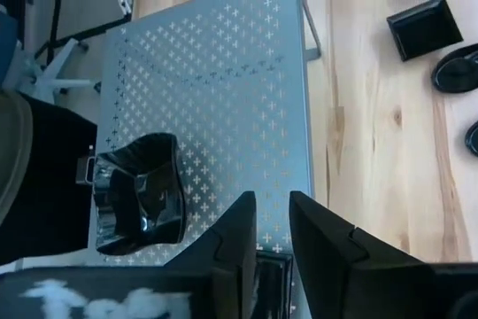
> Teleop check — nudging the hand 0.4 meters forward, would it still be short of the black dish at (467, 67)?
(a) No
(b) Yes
(a) No
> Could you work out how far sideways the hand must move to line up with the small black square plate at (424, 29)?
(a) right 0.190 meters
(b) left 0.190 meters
(a) right 0.190 meters
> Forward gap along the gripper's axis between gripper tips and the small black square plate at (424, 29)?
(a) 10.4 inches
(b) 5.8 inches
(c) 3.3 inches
(a) 10.4 inches
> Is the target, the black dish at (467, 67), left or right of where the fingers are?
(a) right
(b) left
(a) right
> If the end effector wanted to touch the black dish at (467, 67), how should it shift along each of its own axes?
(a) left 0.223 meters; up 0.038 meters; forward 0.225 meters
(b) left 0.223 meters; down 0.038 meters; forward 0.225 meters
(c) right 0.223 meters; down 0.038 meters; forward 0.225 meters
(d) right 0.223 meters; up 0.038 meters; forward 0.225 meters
(d) right 0.223 meters; up 0.038 meters; forward 0.225 meters
